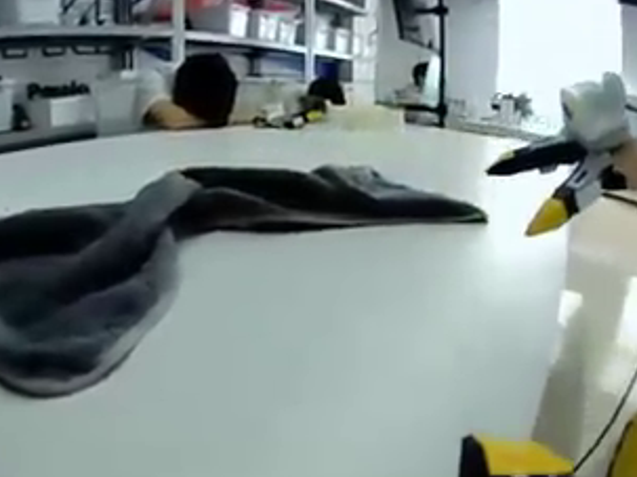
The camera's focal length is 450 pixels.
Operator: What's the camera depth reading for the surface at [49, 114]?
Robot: Approximately 76.2 in
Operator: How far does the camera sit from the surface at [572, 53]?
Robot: Approximately 191.2 in
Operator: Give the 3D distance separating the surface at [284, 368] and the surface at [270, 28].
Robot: Approximately 159.4 in
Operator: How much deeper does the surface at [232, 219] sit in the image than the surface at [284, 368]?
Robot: Approximately 8.6 in
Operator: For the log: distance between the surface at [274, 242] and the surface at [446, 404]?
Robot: Approximately 10.5 in
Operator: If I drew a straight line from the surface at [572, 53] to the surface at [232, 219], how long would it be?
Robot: Approximately 242.0 in
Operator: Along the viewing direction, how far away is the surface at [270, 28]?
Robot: Approximately 147.5 in
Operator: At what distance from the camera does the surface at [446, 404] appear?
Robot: Approximately 8.8 in
